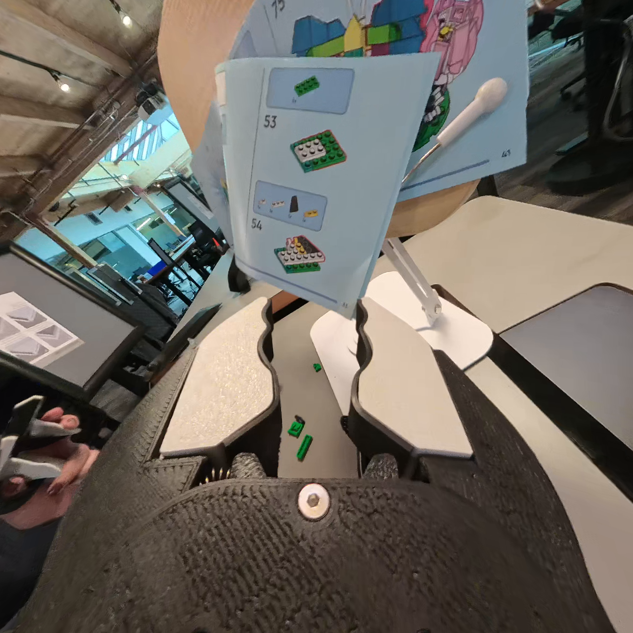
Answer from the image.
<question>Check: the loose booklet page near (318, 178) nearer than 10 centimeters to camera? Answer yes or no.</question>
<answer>No</answer>
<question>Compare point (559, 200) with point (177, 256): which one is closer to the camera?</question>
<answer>Point (559, 200) is nearer.</answer>
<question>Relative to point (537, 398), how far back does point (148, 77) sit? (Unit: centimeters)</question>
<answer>Point (148, 77) sits 441.1 centimeters further back.</answer>
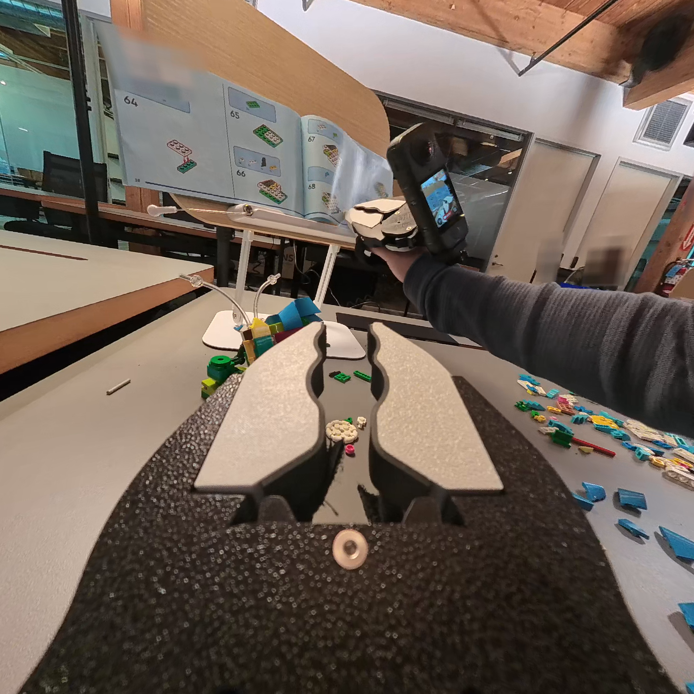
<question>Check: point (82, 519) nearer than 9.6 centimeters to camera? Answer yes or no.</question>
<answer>No</answer>
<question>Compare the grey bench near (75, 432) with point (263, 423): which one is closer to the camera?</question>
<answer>Point (263, 423) is nearer.</answer>
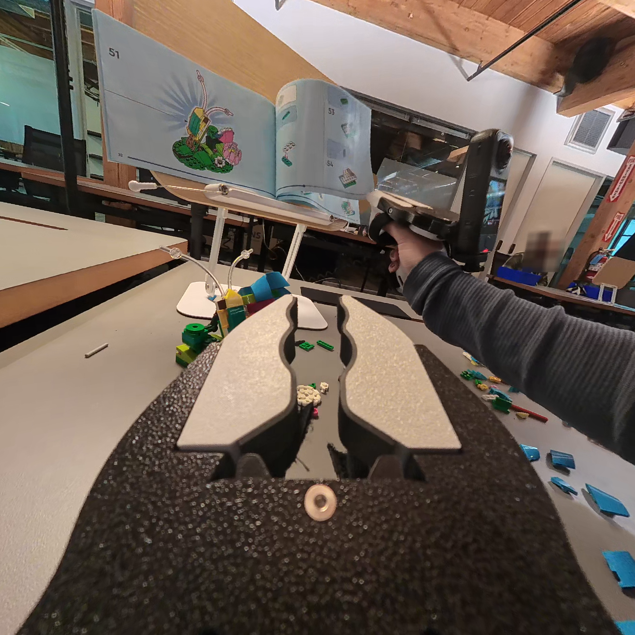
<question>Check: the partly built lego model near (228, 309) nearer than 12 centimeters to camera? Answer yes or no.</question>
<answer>No</answer>
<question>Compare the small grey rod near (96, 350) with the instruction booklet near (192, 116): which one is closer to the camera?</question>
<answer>The small grey rod is nearer.</answer>
